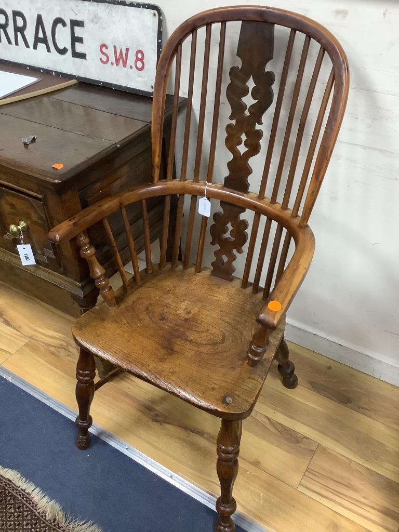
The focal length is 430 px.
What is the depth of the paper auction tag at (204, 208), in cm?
111.4
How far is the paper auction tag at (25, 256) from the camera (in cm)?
111.7
